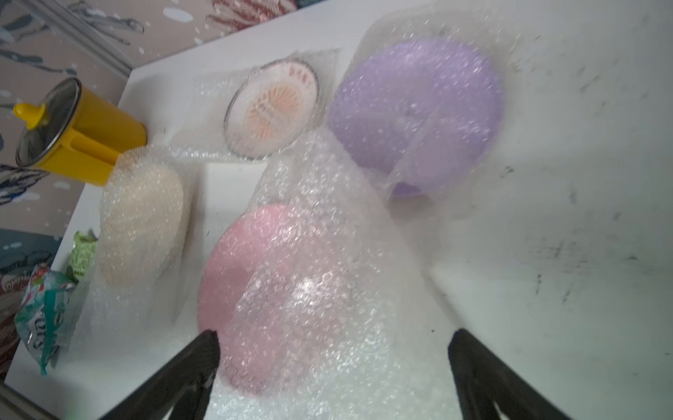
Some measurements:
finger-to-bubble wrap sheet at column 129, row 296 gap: 39.1 cm
